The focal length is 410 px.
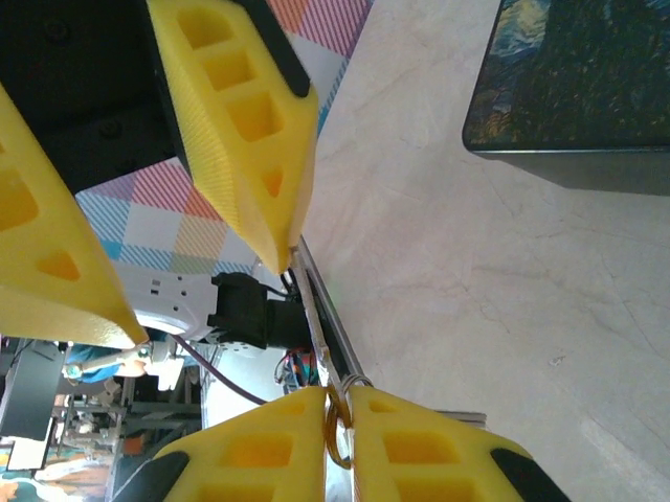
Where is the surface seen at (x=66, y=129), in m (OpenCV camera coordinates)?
(-0.075, -0.035, 0.117)

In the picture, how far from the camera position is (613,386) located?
217mm

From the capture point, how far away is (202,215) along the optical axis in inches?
29.84

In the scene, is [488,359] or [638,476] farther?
[488,359]

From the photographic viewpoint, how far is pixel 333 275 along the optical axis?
530 millimetres

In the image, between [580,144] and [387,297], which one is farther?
[387,297]

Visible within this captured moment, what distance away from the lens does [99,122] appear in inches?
4.75

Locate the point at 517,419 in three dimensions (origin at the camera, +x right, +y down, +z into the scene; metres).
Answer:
(0.121, 0.108, 0.263)

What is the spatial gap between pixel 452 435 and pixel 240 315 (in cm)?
41.7

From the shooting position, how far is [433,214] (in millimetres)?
377

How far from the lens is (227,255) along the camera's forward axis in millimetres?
818

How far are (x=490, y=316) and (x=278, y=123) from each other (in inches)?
10.02

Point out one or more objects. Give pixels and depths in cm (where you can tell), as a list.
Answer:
- pale worktop (471,272): 32.3 cm
- thin silvery key (332,441)
- dark blue-and-yellow swirl-printed tin (572,84): 17.7 cm

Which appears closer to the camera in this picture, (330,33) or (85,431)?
(330,33)

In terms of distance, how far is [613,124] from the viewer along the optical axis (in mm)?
158

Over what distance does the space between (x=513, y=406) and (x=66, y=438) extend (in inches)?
144.66

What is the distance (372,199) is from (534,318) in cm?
25.2

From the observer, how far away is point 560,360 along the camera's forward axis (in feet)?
0.808
